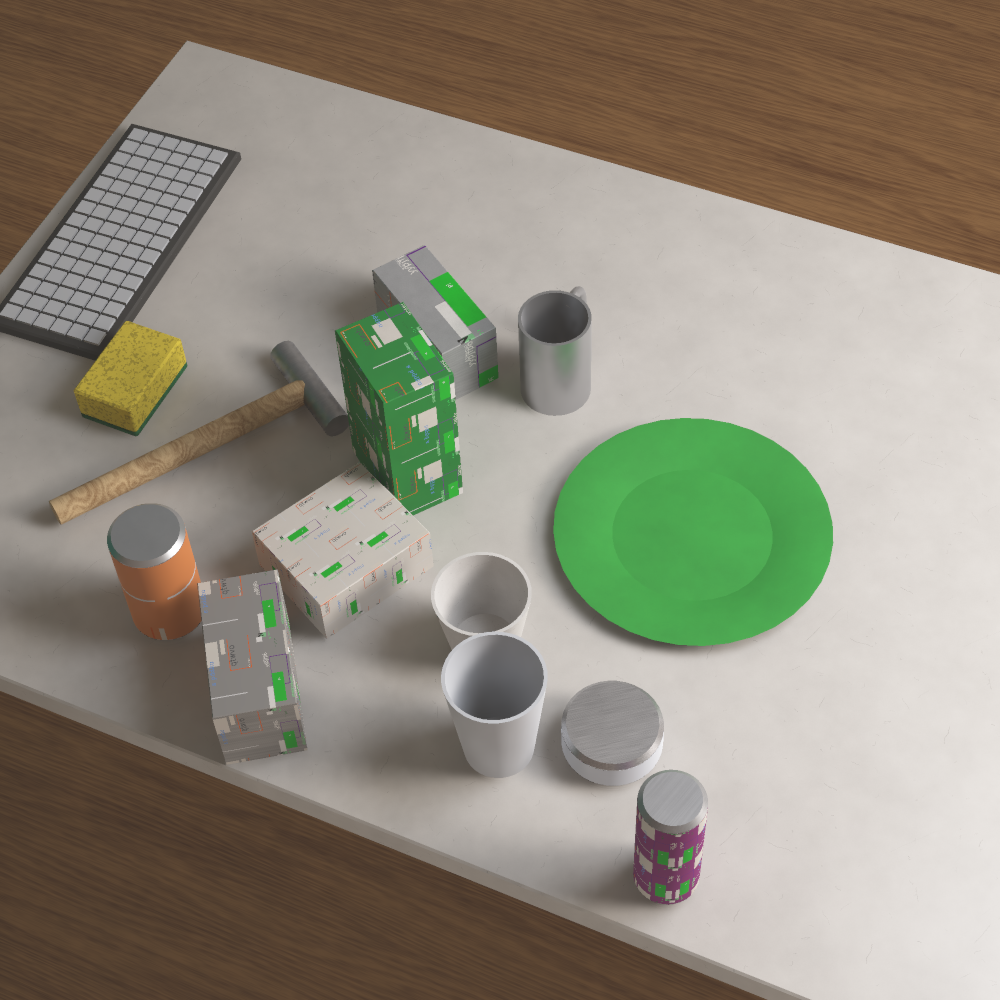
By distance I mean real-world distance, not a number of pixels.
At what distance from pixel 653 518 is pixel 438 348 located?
254mm

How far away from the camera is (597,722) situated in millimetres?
1593

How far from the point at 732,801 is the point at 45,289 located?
33.84 inches

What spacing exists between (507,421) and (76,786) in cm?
103.6

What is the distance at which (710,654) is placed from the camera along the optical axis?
166.9 cm

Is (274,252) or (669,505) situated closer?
(669,505)

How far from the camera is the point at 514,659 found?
1.57m

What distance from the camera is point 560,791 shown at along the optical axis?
5.237 feet

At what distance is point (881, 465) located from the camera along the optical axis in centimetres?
178.3

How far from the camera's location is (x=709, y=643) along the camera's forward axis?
1.66 m

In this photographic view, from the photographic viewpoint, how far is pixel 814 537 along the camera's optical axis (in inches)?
67.83

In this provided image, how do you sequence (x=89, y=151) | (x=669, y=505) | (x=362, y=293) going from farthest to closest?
1. (x=89, y=151)
2. (x=362, y=293)
3. (x=669, y=505)

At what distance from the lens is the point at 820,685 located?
5.406 ft

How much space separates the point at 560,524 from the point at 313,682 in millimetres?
265

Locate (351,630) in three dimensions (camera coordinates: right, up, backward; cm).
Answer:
(-13.0, -11.5, -169.6)

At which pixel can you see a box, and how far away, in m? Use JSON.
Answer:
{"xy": [251, 667], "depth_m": 1.583}

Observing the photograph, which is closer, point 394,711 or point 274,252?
point 394,711

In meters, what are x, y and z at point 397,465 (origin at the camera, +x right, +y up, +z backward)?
(-0.090, 0.030, -1.697)
